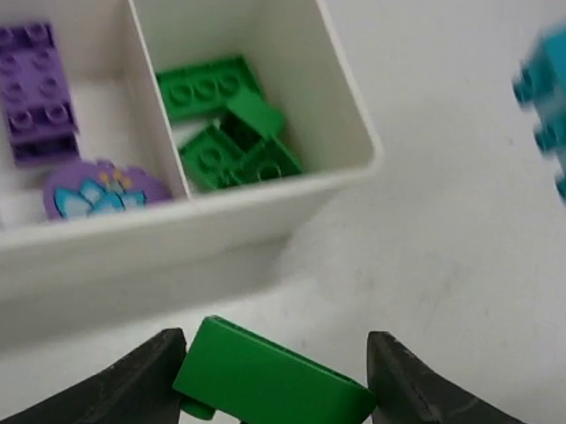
<question>How much jaw opening does the purple brick at pixel (27, 68) require? A rough figure will do. Reply in plain English.</question>
<answer>3 centimetres wide.</answer>
<question>Camera-wise, the green brick at pixel (195, 92) or the purple brick at pixel (27, 68), which is closer? Reply in plain English.</question>
<answer>The purple brick is closer to the camera.</answer>
<question>Measure longest side of the purple brick at pixel (27, 68). A rough figure will do. Reply in plain English.</question>
<answer>About 7 centimetres, I think.</answer>
